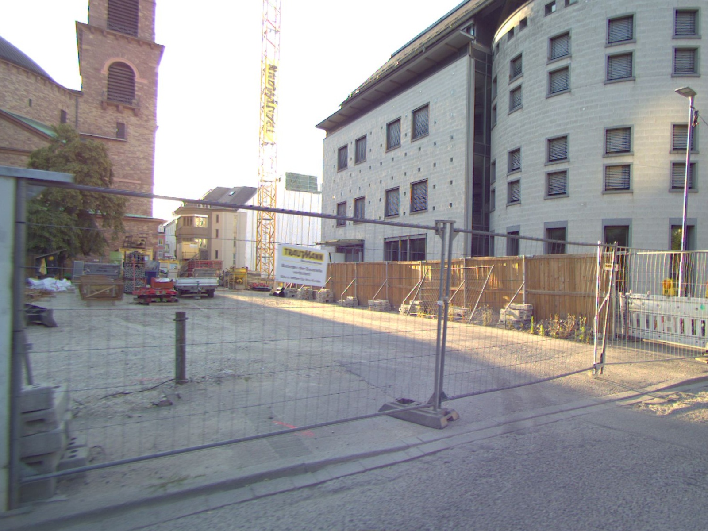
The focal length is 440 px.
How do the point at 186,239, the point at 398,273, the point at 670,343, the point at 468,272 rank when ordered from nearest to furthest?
the point at 670,343 → the point at 468,272 → the point at 398,273 → the point at 186,239

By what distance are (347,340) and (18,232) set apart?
6.15m

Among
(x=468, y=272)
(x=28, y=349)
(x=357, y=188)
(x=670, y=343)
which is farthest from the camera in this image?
(x=357, y=188)

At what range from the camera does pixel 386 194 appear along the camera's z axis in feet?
80.0

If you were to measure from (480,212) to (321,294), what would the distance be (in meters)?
8.82

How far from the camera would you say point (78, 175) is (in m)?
32.1

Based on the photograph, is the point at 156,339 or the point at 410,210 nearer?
the point at 156,339

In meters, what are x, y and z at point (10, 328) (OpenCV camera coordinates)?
(-2.05, 0.36, 2.70)

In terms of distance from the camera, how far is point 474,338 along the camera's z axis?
9.06 m

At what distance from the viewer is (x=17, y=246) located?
2709 mm

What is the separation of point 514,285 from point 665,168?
263 inches

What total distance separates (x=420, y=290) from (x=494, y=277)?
148 inches

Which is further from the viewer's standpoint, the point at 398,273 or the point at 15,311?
the point at 398,273

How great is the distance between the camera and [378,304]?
18.4 m

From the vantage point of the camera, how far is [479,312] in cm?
1279

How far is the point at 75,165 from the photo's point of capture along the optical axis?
105ft

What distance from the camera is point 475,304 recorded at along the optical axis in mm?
14038

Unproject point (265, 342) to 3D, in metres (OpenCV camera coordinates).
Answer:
(-1.68, 1.41, 8.43)

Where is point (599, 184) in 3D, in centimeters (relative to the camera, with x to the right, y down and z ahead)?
(840, -264, 1454)

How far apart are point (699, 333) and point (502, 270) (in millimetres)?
5168

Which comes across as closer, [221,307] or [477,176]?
[221,307]

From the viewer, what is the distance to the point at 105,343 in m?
7.95

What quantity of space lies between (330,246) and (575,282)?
67.7 ft
